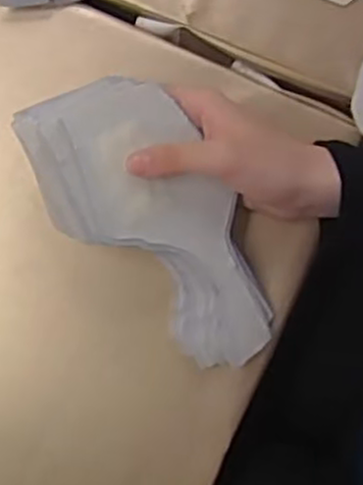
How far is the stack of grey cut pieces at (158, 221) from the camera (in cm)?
44.4
